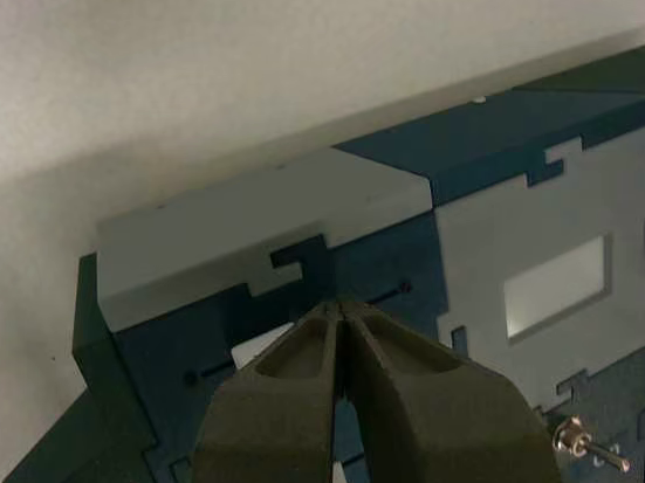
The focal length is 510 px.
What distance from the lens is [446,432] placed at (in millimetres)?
72

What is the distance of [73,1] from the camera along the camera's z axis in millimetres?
178

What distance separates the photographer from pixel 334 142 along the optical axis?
233mm

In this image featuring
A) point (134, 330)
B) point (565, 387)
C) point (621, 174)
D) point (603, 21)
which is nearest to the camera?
point (134, 330)

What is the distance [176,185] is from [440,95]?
0.134 m

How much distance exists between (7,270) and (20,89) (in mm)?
70

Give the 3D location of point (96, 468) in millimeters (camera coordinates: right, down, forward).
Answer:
(-62, 62, 138)

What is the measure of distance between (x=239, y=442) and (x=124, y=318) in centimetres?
7.0

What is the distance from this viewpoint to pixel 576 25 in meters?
0.268

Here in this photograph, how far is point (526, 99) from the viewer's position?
218 mm

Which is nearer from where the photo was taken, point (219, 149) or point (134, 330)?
point (134, 330)

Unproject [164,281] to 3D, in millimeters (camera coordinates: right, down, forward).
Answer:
(-41, 10, 130)

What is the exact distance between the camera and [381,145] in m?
0.200

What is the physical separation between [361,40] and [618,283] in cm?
14.8

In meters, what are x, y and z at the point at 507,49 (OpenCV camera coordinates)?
(0.093, -0.097, 0.256)

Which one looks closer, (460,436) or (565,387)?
(460,436)

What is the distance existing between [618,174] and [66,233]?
212mm

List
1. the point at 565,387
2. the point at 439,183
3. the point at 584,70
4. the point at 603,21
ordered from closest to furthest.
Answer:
the point at 439,183, the point at 565,387, the point at 584,70, the point at 603,21

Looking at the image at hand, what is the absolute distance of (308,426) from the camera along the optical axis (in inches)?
2.89

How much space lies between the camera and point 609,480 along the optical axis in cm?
24.5

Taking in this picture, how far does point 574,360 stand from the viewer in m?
0.209

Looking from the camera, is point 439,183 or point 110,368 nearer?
point 110,368

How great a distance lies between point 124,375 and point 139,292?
2.4cm
